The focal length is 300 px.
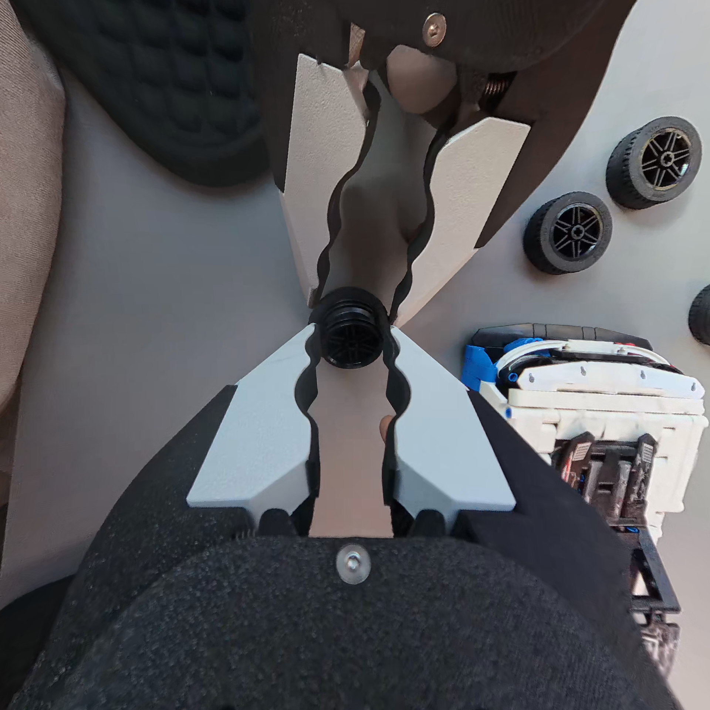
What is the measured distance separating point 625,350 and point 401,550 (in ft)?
0.598

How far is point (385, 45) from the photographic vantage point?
0.269 feet

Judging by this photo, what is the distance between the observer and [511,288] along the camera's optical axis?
18.2 centimetres

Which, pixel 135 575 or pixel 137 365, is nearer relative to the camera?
pixel 135 575

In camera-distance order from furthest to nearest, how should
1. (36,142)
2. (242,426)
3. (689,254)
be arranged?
(689,254) > (36,142) > (242,426)

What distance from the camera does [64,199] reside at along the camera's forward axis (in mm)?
158

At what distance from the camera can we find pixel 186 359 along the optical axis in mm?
176

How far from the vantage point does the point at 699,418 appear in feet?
0.499

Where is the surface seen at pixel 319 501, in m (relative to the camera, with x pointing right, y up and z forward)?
(-0.023, -0.097, 0.198)

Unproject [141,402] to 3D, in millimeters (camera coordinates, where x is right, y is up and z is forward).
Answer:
(-128, -29, 179)

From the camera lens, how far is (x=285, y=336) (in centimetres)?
17.8

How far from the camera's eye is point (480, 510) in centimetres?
6.2

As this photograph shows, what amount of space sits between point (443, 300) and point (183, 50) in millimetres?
174

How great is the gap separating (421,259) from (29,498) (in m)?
0.269

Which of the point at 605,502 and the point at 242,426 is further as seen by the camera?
the point at 605,502

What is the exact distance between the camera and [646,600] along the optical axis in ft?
0.483

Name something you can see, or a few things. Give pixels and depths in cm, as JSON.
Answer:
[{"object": "black quilted cushion", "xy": [153, 77], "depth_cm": 13.5}, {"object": "tyre", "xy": [348, 297], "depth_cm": 15.1}]

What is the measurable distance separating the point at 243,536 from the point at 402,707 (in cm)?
3.8
